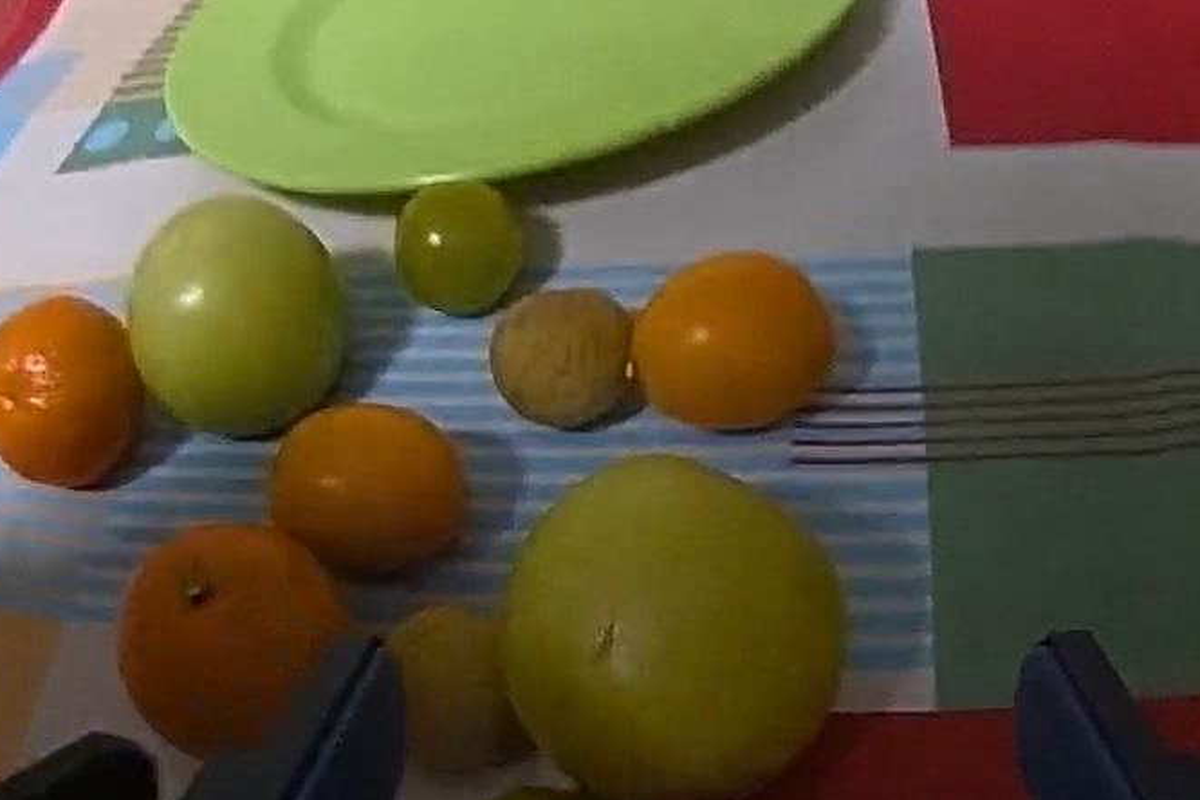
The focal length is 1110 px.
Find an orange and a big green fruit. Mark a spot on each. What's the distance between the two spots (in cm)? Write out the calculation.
Orange: at (740, 329), depth: about 19.6 cm
Big green fruit: at (670, 605), depth: about 13.7 cm
Gap in the image plane: about 3.7 cm
Depth gap = 19.6 - 13.7 = 5.9 cm
Distance = sqrt(gap in the image plane^2 + depth gap^2) = sqrt(3.7^2 + 5.9^2) = 7.0 cm
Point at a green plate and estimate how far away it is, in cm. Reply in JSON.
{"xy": [549, 2], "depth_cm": 33.2}
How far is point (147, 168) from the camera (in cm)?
30.7
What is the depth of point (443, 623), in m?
0.164
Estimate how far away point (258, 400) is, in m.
0.209
